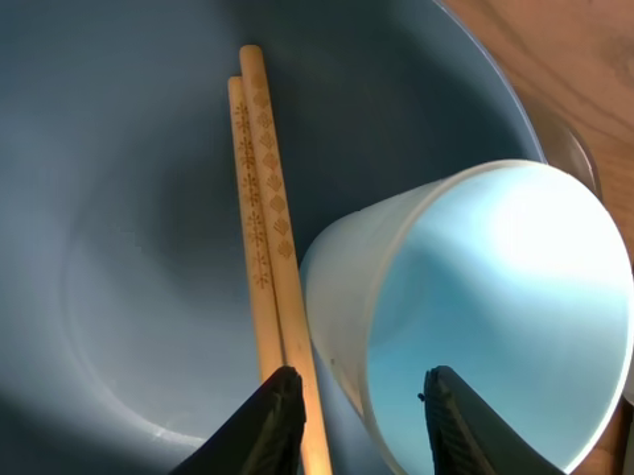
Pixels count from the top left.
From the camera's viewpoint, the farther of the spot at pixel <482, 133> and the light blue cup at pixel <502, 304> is the spot at pixel <482, 133>.
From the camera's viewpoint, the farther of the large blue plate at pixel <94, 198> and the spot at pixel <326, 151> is the spot at pixel <326, 151>.
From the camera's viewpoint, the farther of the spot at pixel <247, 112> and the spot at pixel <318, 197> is the spot at pixel <318, 197>.
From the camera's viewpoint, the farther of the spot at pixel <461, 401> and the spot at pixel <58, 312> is the spot at pixel <58, 312>.
